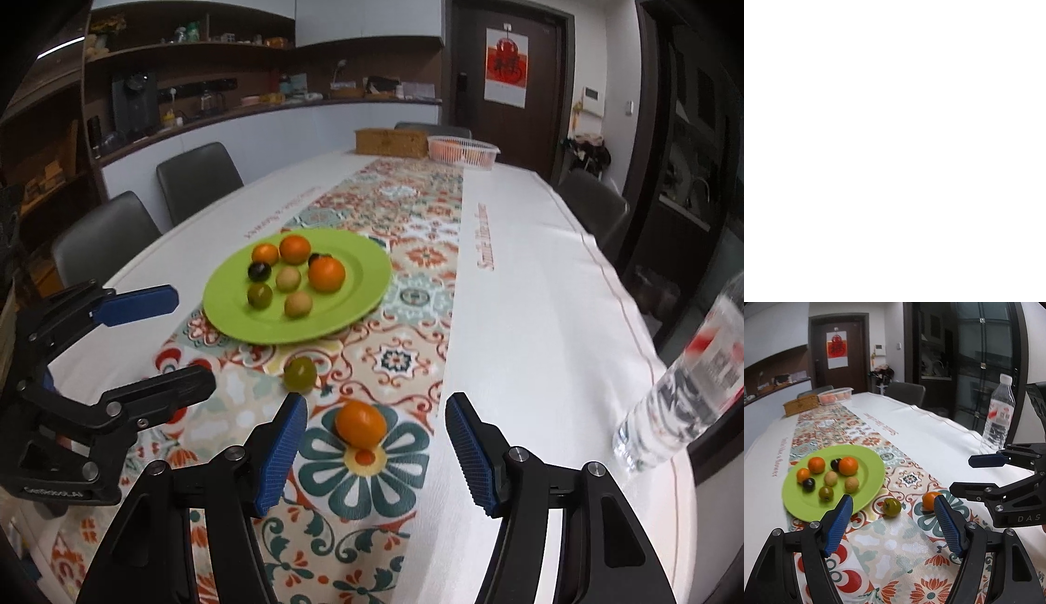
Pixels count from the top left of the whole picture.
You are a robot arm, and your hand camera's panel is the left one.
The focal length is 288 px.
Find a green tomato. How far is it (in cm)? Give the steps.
Position in the image: (299, 374)
Opposite edges: (283, 370), (317, 378)
Size in pixels = sqrt((317 - 283)^2 + (378 - 370)^2) = 35 px
True size: about 2.7 cm
Depth = focal length * true size / size in pixels = 288 * 2.7 / 35 = 22.2 cm
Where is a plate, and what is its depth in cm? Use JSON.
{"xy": [367, 284], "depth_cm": 29.9}
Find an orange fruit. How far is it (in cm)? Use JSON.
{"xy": [360, 423], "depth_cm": 17.5}
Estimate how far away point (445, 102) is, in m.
1.57
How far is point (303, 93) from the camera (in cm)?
169.3
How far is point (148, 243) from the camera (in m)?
0.67
